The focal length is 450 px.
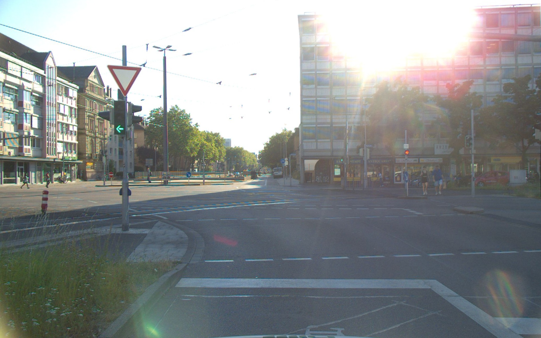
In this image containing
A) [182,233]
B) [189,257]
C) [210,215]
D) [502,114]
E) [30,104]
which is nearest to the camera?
[189,257]

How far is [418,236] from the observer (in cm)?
1082

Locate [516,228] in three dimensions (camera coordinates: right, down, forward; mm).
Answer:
(6453, 1584, 12153)

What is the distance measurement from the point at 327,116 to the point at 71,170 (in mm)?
48741

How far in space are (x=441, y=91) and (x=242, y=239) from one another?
162ft

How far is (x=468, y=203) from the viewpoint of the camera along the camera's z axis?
2026 centimetres

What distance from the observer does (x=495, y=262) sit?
7779 millimetres

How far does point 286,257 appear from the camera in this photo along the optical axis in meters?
8.11

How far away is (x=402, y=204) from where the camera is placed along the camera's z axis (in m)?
19.8

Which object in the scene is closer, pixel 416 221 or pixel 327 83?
pixel 416 221

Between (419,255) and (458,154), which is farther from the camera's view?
(458,154)

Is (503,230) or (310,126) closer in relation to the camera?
(503,230)

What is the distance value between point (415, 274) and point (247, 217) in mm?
8870

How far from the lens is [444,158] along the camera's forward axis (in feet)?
184

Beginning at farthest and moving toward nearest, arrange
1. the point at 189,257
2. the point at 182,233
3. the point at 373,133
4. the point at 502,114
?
the point at 373,133 → the point at 502,114 → the point at 182,233 → the point at 189,257

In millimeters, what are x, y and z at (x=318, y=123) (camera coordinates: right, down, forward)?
(5265, -4928, 55110)

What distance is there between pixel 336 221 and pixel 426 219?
289 centimetres

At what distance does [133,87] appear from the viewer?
37.9ft

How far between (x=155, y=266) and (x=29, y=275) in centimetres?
193

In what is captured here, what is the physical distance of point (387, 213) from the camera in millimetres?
16285

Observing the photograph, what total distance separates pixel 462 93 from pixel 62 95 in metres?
61.8

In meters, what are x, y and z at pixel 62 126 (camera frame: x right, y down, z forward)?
(-35.48, -6.32, 75.98)

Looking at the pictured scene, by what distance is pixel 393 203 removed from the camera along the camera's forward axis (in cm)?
2051
